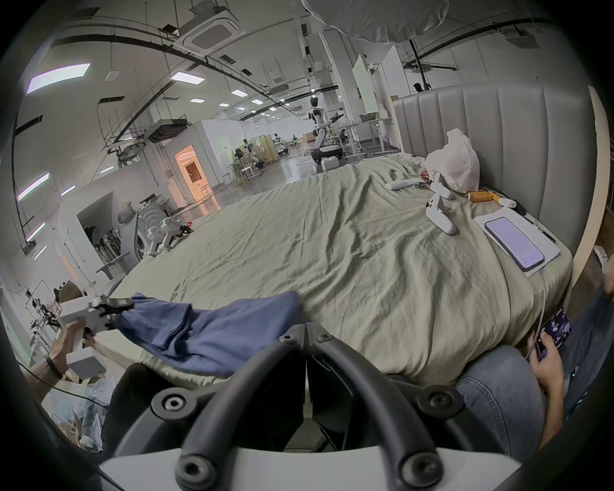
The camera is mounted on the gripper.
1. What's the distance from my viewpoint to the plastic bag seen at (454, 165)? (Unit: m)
~0.405m.
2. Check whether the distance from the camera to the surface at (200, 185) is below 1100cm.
Yep.
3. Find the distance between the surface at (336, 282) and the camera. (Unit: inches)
~13.6in.
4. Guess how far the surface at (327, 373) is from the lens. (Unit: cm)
~7.1cm.
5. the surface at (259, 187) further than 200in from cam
Nope.
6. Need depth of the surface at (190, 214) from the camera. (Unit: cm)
~488.4cm.
